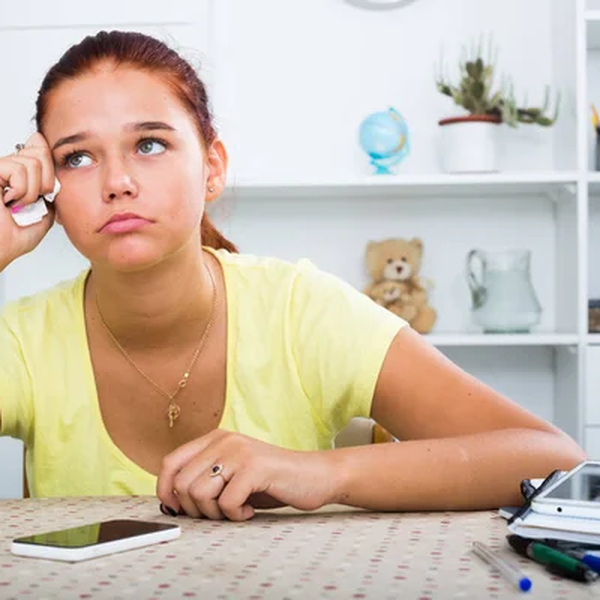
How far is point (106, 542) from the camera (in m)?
0.81
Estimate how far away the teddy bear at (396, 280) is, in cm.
304.1
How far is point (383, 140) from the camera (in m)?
2.97
